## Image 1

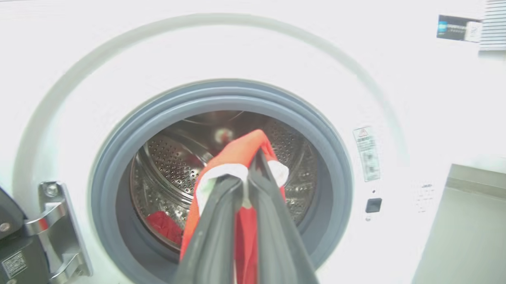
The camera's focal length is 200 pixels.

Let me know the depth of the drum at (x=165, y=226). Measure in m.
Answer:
0.499 m
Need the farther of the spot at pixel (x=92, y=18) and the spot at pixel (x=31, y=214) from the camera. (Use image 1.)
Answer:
the spot at pixel (x=31, y=214)
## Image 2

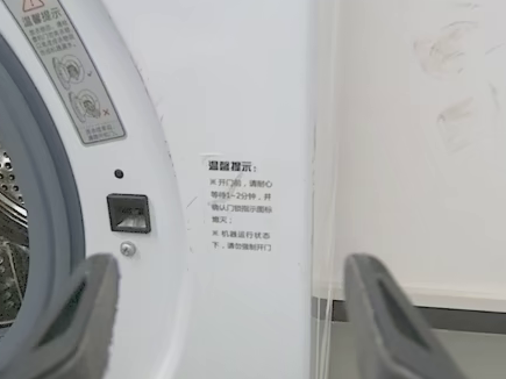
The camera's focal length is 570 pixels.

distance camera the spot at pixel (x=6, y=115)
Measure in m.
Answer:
0.295 m
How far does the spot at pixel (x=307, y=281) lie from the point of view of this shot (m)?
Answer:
0.286 m
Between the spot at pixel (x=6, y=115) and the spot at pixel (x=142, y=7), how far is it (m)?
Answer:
0.103 m
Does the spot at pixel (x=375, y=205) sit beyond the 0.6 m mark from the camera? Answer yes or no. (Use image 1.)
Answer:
no
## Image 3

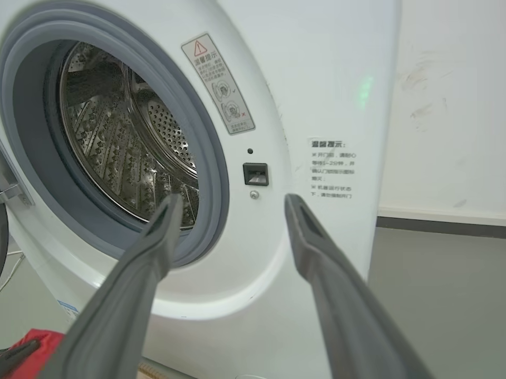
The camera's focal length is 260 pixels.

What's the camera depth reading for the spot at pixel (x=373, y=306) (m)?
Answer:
0.067 m
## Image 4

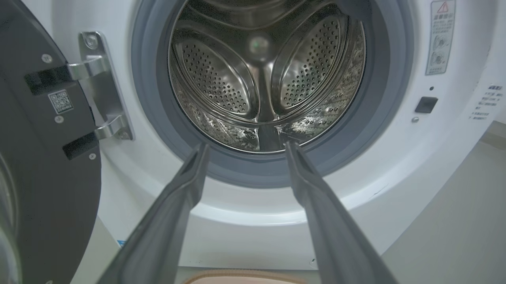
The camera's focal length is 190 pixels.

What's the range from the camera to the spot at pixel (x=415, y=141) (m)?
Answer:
0.279 m
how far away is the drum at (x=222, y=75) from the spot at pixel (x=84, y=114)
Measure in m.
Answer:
0.460 m
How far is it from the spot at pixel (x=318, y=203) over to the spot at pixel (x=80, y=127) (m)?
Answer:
0.255 m
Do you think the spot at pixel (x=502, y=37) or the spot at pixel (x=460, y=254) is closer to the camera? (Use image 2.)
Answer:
the spot at pixel (x=502, y=37)
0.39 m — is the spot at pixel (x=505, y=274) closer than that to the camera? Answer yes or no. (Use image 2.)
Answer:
no
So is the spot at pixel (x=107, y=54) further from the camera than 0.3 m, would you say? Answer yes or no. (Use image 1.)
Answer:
no
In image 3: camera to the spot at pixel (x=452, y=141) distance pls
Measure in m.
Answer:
0.690 m
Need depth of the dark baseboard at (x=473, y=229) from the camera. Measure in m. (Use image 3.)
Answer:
0.784 m
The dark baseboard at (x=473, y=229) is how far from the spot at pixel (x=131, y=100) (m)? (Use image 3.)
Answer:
1.034 m
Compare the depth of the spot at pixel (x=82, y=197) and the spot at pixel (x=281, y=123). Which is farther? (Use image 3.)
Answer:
the spot at pixel (x=82, y=197)
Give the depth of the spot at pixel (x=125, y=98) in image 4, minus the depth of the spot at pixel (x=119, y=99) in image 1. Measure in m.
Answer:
0.043 m
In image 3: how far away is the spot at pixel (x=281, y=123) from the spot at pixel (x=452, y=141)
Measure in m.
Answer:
0.697 m
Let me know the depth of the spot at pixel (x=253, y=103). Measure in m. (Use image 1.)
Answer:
0.226 m
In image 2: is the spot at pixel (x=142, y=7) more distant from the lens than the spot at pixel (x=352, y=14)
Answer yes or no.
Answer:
no
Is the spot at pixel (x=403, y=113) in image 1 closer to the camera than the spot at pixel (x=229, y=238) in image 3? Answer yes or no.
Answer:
yes
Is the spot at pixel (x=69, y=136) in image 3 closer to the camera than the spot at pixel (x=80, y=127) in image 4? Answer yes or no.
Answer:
no
